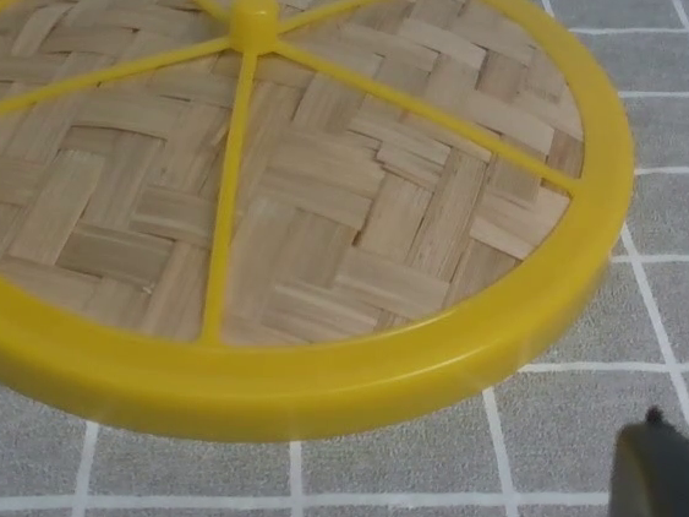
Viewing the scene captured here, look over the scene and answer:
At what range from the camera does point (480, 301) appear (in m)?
0.283

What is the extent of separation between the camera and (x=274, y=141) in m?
0.319

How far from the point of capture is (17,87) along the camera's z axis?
332 millimetres

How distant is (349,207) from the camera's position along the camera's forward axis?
11.90 inches

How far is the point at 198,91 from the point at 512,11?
11.4 centimetres

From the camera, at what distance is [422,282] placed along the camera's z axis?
11.25 inches

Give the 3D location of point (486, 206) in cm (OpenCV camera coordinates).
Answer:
(3.9, -1.4, 30.7)

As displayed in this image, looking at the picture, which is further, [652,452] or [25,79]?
[25,79]

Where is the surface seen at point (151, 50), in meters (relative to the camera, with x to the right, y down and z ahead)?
(-0.061, -0.066, 0.347)

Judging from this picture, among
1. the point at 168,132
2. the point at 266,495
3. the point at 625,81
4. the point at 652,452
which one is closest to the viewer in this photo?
the point at 652,452

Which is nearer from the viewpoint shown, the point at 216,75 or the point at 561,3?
the point at 216,75

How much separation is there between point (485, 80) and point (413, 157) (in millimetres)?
46

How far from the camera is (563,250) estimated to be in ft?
0.980

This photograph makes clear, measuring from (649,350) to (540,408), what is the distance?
3.7cm

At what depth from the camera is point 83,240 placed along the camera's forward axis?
11.35 inches

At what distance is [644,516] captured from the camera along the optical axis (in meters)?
0.104

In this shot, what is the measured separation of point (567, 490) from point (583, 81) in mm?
140

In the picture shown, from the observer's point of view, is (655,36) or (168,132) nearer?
(168,132)

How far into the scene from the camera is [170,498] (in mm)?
260

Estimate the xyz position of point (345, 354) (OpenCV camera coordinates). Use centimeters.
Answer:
(0.0, 2.3, 26.9)

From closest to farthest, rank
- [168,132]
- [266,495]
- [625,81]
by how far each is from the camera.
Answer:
[266,495]
[168,132]
[625,81]

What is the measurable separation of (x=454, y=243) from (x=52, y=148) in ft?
0.385

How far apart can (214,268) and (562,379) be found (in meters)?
0.094
